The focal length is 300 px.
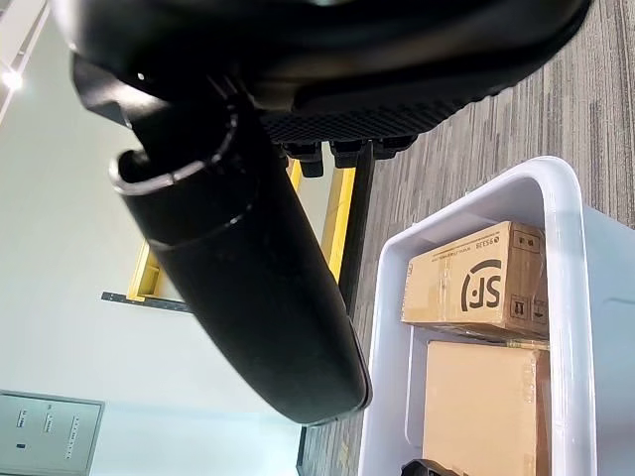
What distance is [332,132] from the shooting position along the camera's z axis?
7.6cm

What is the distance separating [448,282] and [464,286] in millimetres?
35

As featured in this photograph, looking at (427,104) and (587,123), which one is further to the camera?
(587,123)

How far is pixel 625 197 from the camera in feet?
2.012

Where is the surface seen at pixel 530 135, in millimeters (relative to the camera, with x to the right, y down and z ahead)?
(637, -330, 886)

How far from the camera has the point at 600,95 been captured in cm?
70.5

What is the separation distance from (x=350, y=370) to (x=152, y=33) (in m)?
0.075

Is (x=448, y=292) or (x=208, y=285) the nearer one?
(x=208, y=285)

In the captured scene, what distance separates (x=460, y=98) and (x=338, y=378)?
6.5 cm

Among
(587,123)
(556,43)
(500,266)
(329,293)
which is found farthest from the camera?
(587,123)

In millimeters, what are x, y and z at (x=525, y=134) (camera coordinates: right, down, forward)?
(633, -339, 902)

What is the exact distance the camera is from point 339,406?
0.078 m

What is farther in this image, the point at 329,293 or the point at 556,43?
the point at 329,293

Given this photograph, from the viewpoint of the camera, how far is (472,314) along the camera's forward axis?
396mm

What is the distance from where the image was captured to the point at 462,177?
3.759 ft

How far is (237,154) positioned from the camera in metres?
0.047

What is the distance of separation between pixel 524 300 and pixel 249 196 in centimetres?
40.1

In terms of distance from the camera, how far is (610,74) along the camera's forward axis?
689 millimetres

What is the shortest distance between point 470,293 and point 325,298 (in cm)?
40.5

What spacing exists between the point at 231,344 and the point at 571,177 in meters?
0.337

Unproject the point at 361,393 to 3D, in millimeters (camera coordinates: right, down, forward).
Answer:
(12, 39, 80)

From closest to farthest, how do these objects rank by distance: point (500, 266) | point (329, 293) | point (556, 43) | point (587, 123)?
1. point (556, 43)
2. point (329, 293)
3. point (500, 266)
4. point (587, 123)

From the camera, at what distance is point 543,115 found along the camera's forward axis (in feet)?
2.803
